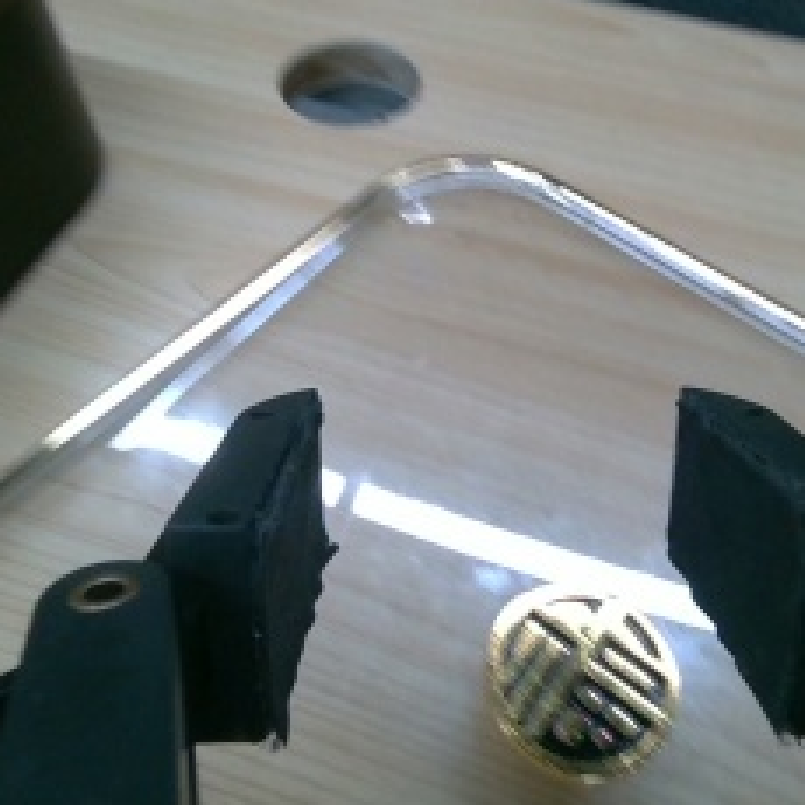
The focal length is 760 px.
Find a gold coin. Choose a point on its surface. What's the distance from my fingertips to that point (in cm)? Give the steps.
Where the fingertips would meet: pixel (492, 436), depth ≈ 11.2 cm
Gold coin: pixel (586, 684), depth ≈ 13.5 cm
Forward = object depth − fingertip depth = 13.5 − 11.2 = 2.3 cm
Right of the fingertips ≈ 1.9 cm
Down from the fingertips ≈ 4.6 cm
Total distance = √(forward² + right² + down²) = √(2.3² + 1.9² + 4.6²) = 5.5 cm
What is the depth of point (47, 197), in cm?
21.2
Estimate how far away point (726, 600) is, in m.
0.09
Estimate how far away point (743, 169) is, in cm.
25.2
